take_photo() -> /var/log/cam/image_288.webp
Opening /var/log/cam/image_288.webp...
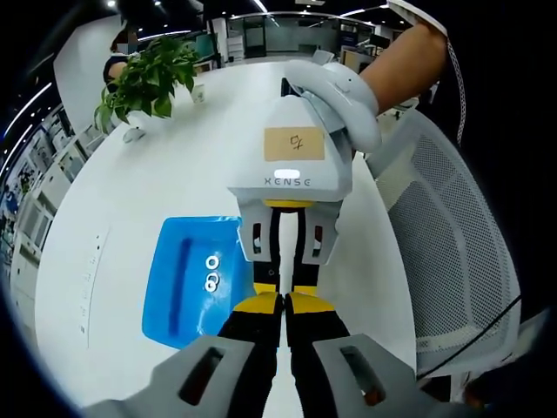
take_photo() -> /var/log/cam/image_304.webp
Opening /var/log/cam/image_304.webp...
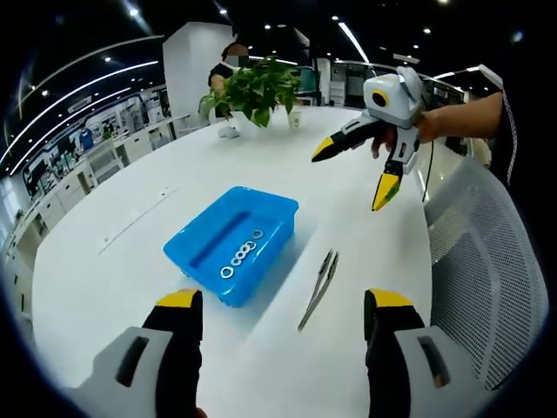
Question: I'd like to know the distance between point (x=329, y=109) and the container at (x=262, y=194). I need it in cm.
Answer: 146.8

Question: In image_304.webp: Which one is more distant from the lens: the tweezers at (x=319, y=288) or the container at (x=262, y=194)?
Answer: container

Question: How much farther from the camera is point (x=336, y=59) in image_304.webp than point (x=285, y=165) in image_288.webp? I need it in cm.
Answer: 422.0

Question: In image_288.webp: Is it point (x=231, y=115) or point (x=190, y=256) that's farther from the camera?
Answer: point (x=231, y=115)

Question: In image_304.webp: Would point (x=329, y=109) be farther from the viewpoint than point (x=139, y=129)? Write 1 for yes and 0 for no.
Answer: 0

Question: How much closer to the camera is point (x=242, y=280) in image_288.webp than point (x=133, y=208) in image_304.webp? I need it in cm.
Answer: 16.1

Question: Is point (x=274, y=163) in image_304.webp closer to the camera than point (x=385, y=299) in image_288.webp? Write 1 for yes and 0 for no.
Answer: 0

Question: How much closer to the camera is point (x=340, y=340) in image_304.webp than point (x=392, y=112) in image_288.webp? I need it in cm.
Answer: 188.0

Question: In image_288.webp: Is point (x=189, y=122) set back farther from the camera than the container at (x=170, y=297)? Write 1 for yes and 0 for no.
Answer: 1

